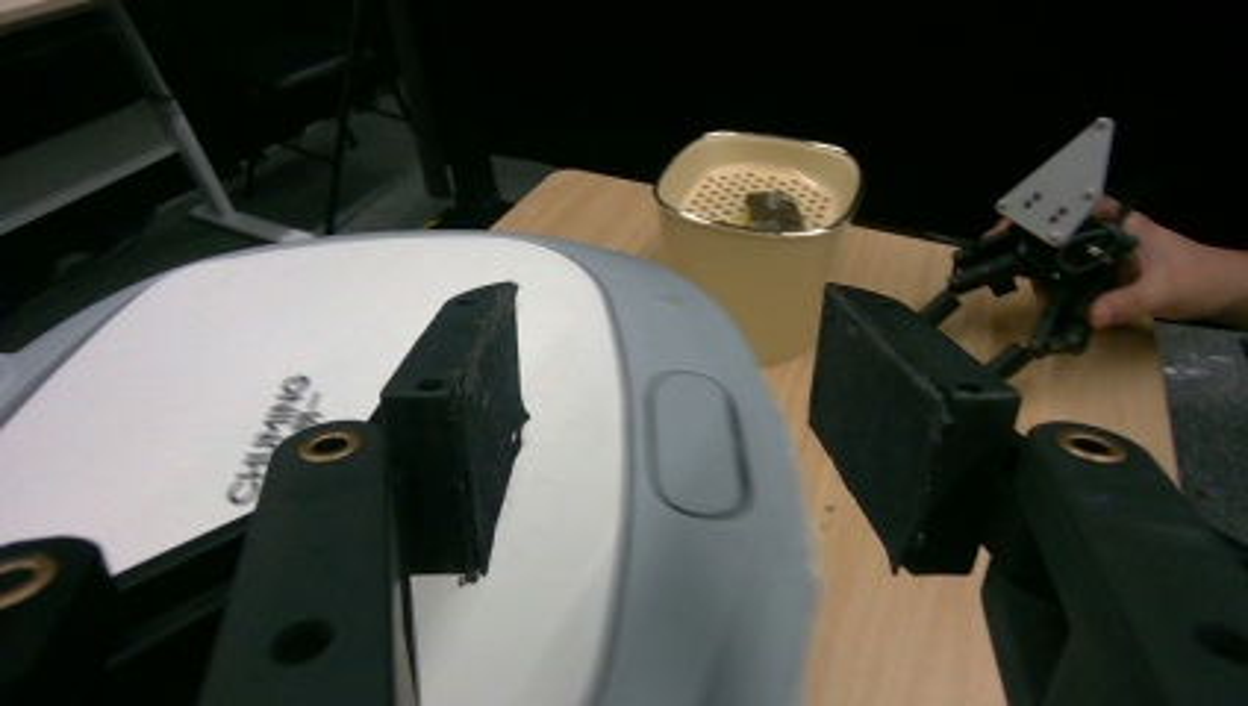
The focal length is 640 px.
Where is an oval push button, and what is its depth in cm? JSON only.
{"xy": [702, 442], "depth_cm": 14.0}
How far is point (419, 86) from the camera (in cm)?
144.1
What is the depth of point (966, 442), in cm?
7.7
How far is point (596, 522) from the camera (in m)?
0.129
